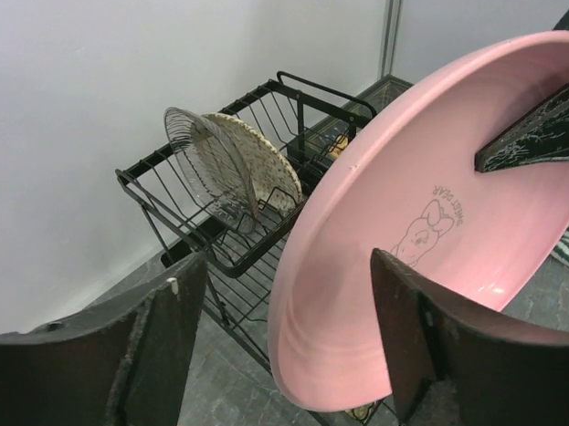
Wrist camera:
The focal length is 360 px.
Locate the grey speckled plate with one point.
(x=260, y=162)
